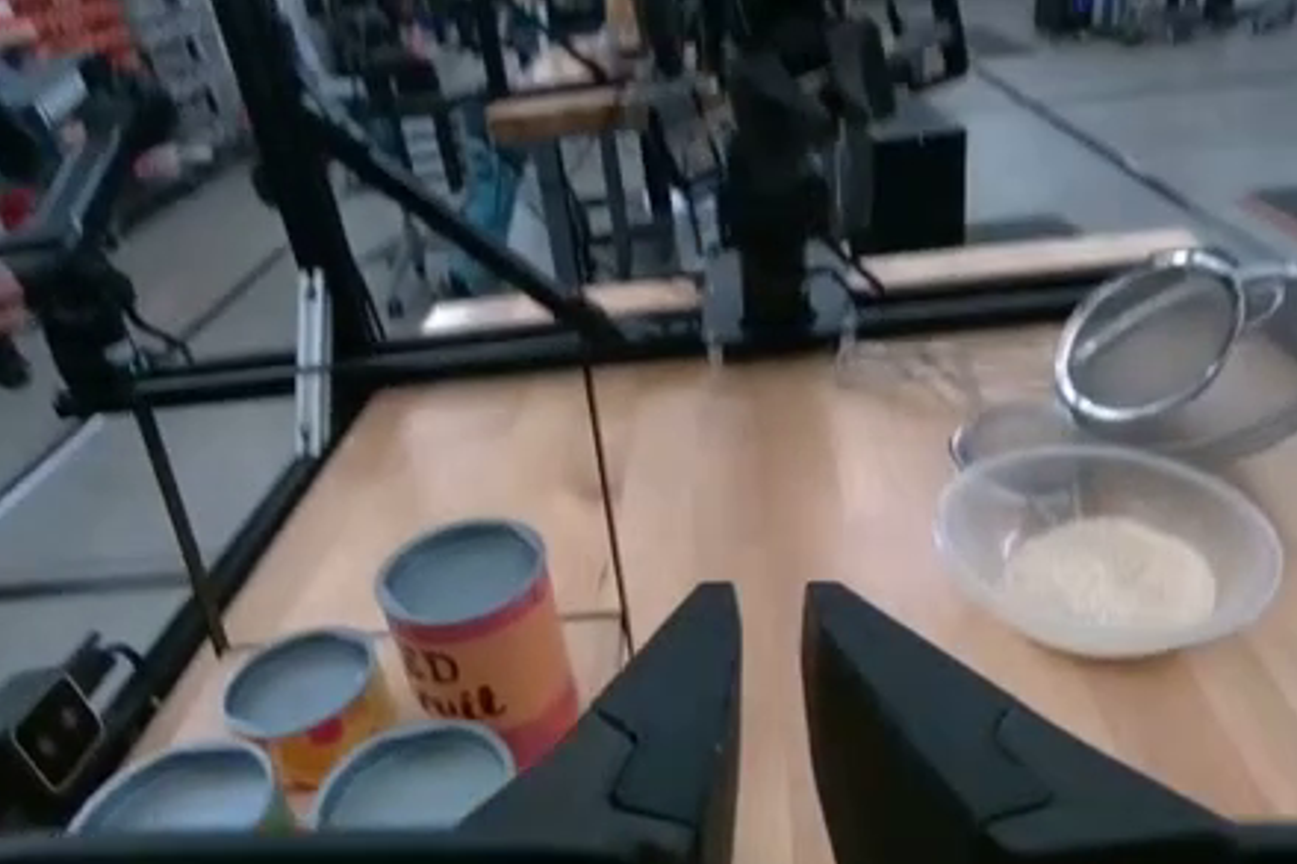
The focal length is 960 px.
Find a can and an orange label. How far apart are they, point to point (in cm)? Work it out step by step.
Can: pixel (464, 588), depth ≈ 35.7 cm
Orange label: pixel (490, 679), depth ≈ 34.4 cm
Gap in the image plane ≈ 3.4 cm
Depth gap = 35.7 − 34.4 = 1.3 cm
Distance = √(gap in the image plane² + depth gap²) = √(3.4² + 1.3²) = 3.6 cm
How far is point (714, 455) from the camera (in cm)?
66.3
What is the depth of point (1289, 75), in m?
4.375
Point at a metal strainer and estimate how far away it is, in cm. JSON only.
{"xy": [1210, 352], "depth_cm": 56.2}
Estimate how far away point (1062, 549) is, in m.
0.508
